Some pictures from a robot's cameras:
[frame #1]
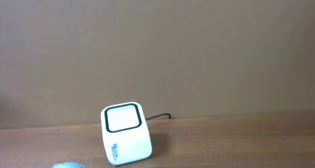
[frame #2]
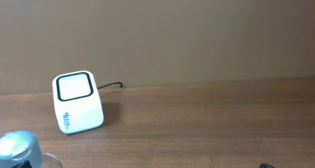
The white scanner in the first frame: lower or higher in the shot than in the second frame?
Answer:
Lower.
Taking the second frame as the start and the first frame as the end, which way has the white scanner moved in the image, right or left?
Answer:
Right.
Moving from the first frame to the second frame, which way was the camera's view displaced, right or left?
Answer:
Right.
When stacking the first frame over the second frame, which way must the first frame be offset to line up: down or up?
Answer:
Up.
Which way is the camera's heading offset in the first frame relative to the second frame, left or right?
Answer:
Left.
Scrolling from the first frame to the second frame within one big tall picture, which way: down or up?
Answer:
Down.
